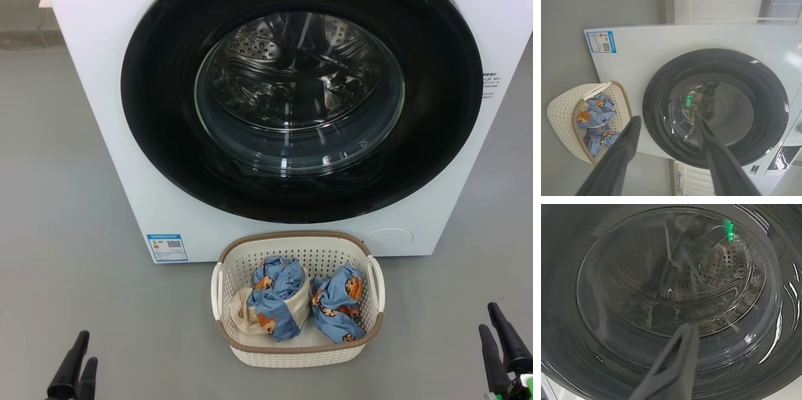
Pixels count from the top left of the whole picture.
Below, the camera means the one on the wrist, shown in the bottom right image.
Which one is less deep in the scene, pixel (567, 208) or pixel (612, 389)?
Pixel (567, 208)
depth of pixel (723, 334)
54.3 cm
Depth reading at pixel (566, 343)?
48.7 cm
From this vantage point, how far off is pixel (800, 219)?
34.2 cm
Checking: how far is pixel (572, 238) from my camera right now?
40.6 cm
